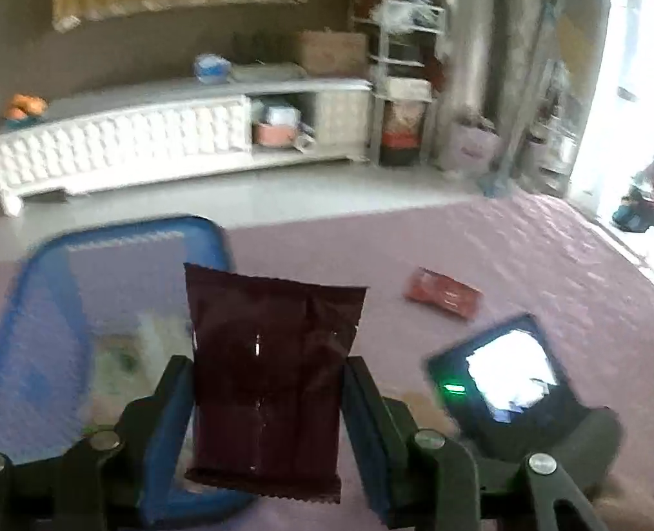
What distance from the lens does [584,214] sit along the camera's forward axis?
1715 mm

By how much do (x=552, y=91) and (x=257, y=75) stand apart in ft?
6.405

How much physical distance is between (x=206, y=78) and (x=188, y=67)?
251mm

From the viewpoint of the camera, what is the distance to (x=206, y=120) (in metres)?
1.484

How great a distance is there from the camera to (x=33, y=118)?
120.5 cm

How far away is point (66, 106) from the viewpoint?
1298 mm

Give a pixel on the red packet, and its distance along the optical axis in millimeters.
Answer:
(442, 293), 481 millimeters

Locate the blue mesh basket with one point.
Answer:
(46, 319)

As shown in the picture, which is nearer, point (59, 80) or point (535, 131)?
point (59, 80)

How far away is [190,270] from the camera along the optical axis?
0.394ft

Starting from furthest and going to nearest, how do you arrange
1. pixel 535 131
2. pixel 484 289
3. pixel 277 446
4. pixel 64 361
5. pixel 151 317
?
pixel 535 131, pixel 484 289, pixel 151 317, pixel 64 361, pixel 277 446

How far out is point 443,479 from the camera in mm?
67

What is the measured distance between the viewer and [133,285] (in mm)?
347

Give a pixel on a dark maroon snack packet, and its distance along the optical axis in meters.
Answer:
[271, 377], 0.115 meters

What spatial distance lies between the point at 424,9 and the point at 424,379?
1.700m

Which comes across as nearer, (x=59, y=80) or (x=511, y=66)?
(x=59, y=80)

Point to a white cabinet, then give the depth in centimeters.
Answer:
[162, 145], 146.4 centimeters

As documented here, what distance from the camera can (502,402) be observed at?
0.196m

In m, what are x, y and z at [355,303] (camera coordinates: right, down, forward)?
(0.009, 0.012, 0.123)

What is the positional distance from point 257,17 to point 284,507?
6.186 ft

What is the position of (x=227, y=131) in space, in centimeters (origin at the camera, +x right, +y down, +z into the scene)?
(-40.4, -56.0, 155.0)
